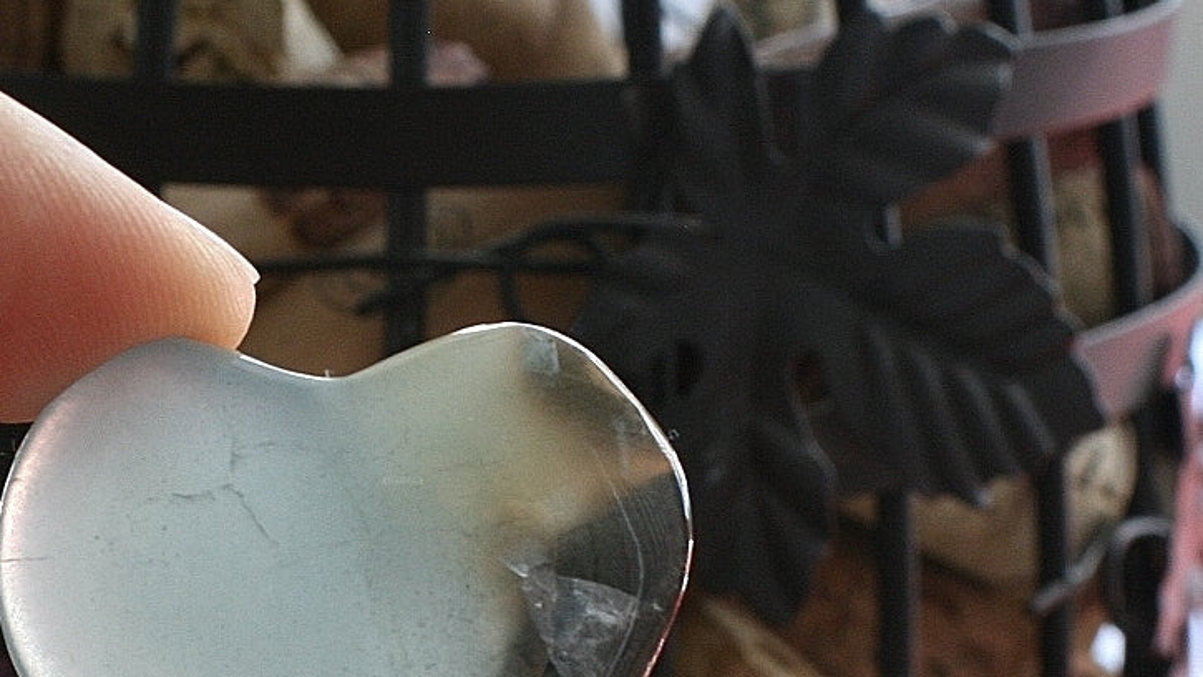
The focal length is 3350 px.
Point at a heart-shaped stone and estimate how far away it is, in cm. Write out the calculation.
Location: (344, 616)
Edges: (15, 657), (687, 563)
Size in pixels = √((687 - 15)² + (657 - 563)²) = 679 px
Actual size ≈ 3.7 cm
Distance = focal length × actual size / size in pixels = 3350 × 3.7 / 679 = 18.3 cm
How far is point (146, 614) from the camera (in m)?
0.182
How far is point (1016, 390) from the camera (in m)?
0.245
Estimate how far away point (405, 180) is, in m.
0.235
